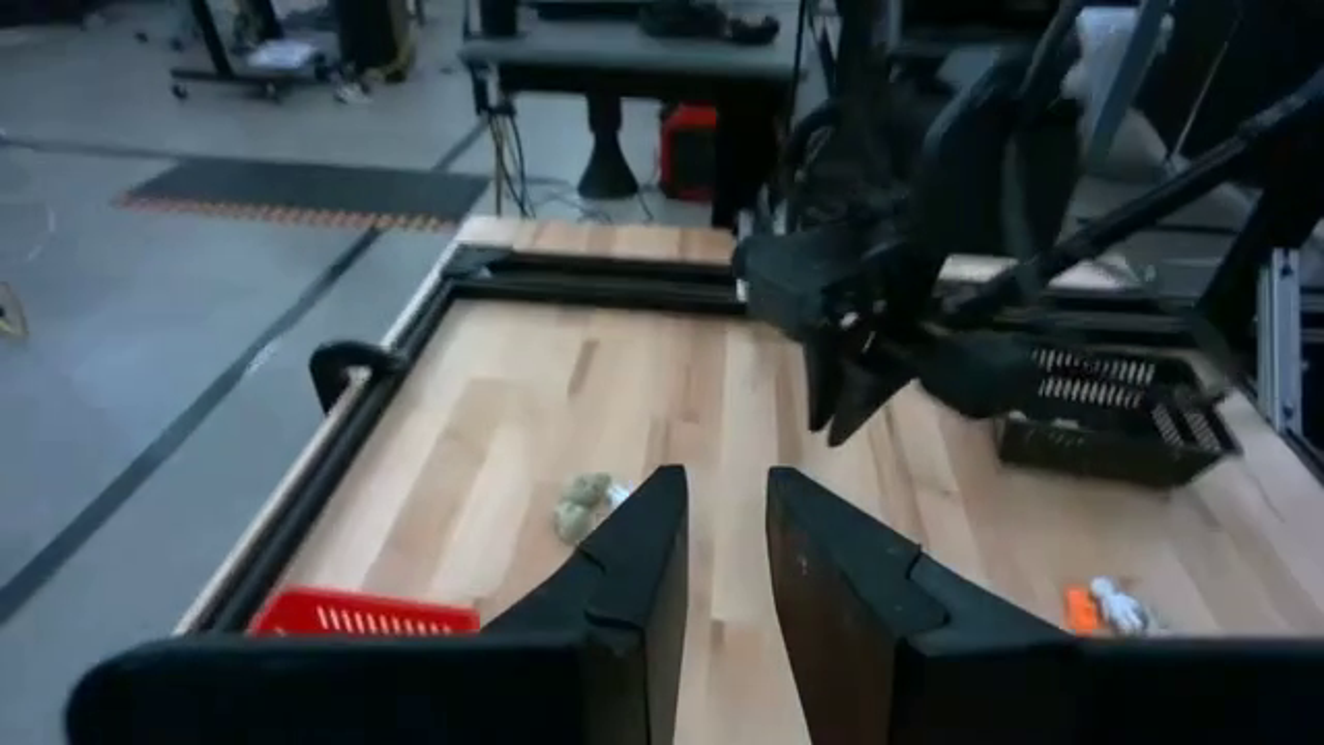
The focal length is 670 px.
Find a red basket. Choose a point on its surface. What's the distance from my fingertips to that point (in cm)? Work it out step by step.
Where the fingertips would meet: pixel (730, 496), depth ≈ 11.0 cm
Red basket: pixel (311, 611), depth ≈ 35.0 cm
Forward = object depth − fingertip depth = 35.0 − 11.0 = 24.0 cm
Right of the fingertips ≈ -19.8 cm
Down from the fingertips ≈ 10.4 cm
Distance = √(forward² + right² + down²) = √(24.0² + (-19.8)² + 10.4²) = 32.8 cm
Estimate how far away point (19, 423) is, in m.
1.71
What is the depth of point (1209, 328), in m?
0.61
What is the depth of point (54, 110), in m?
3.43
